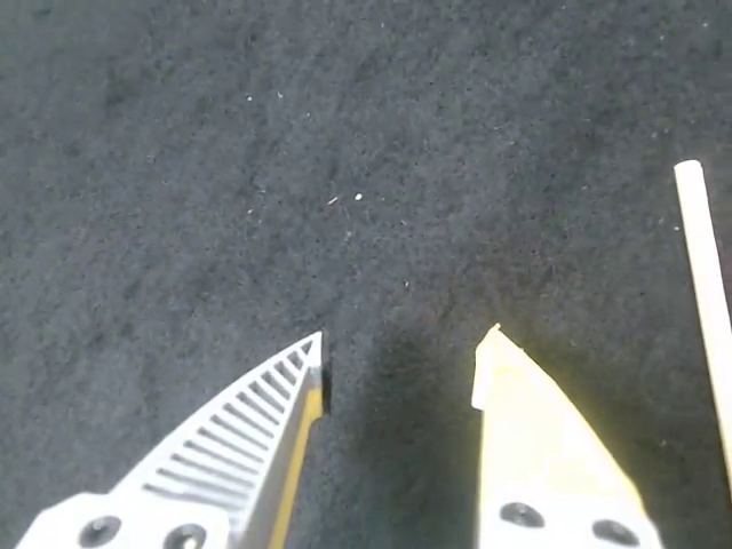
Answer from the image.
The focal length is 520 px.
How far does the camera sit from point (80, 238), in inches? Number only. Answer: 6.6
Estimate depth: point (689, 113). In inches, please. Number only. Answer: 5.6
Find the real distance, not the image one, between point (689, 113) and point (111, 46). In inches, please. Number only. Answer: 7.1
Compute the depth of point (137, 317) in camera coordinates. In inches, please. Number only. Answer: 6.3
